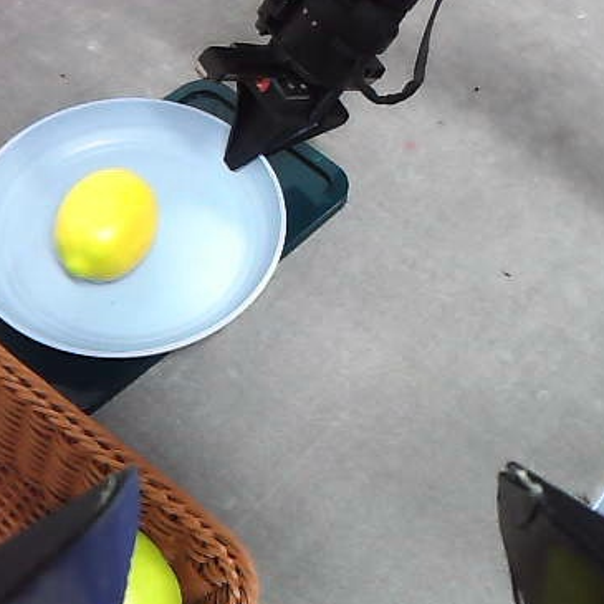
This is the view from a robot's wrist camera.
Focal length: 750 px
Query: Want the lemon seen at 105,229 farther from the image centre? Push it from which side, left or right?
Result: right
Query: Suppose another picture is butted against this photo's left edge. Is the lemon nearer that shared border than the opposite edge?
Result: yes
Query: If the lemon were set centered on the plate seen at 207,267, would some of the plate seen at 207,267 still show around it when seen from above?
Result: yes
